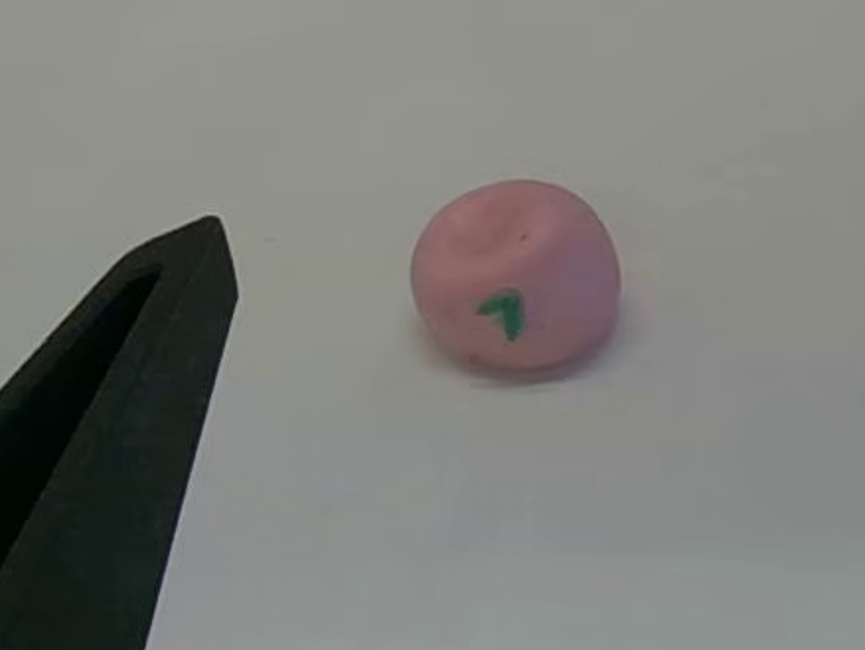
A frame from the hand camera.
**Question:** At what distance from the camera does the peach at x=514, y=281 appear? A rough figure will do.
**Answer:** 35cm

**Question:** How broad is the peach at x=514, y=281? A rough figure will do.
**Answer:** 6cm

